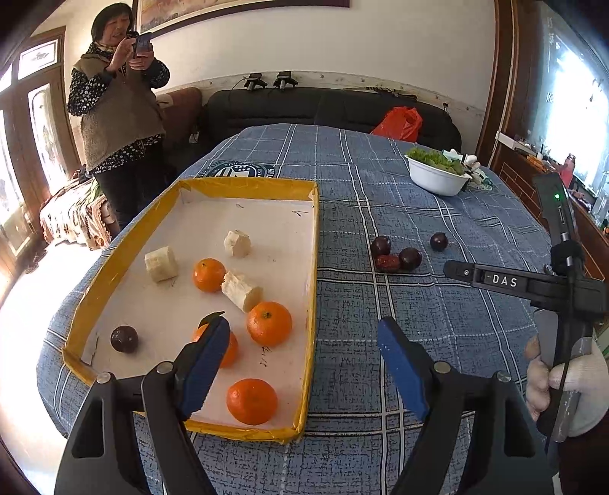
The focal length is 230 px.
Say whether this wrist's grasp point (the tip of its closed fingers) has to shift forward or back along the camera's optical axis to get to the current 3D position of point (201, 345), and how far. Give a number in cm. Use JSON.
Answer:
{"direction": "back", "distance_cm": 4.7}

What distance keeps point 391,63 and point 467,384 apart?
1924 millimetres

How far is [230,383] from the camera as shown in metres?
0.162

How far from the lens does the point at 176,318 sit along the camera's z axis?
0.200 m

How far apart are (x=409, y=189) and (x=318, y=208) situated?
0.230 m

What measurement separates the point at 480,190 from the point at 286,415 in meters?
0.642

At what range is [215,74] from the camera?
1.343 meters

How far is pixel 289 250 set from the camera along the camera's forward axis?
0.279 m

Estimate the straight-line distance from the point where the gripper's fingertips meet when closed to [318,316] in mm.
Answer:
91

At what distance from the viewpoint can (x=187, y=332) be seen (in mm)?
191

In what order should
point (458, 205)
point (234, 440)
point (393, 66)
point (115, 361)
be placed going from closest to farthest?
point (234, 440)
point (115, 361)
point (458, 205)
point (393, 66)

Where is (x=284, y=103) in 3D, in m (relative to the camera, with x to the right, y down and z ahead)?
(-0.127, -1.008, 1.305)

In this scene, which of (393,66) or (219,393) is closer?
(219,393)

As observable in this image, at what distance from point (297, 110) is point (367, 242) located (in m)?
1.391

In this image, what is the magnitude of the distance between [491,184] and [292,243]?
25.08 inches

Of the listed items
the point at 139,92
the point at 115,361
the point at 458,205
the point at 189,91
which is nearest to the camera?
the point at 115,361

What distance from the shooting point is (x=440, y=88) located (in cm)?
121.5

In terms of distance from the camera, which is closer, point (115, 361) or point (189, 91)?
point (115, 361)

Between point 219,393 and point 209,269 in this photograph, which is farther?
point 209,269

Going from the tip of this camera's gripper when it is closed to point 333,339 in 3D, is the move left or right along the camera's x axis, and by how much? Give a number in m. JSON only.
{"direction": "right", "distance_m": 0.028}

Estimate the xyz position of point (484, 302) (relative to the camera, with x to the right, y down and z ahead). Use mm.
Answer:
(230, 59, 228)

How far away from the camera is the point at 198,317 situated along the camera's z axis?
0.204 meters

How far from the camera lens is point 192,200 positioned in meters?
0.347

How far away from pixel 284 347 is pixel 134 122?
1038mm

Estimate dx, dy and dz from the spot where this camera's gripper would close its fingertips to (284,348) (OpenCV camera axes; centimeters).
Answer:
(-1.6, 4.4, 5.9)

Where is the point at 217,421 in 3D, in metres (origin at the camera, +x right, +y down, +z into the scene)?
(-0.066, 0.126, 0.137)

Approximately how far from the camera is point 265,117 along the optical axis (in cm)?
135.5
